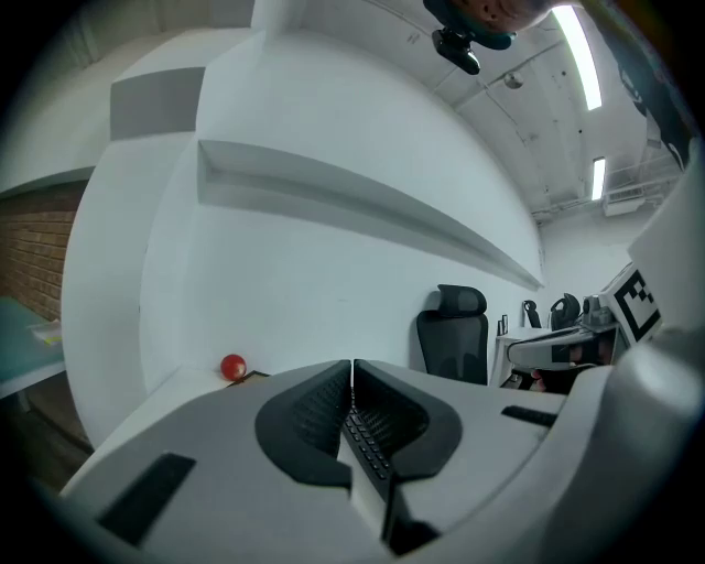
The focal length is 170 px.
[INFO] pixel (203, 313) distance from lens (mm): 445
[INFO] measured depth of pixel (273, 373) (mm): 526
[INFO] pixel (443, 290) z distance from camera (mm): 821
[INFO] distance from pixel (405, 321) to pixel (284, 268) (mm): 607
[INFO] pixel (481, 351) z-depth (mm): 811
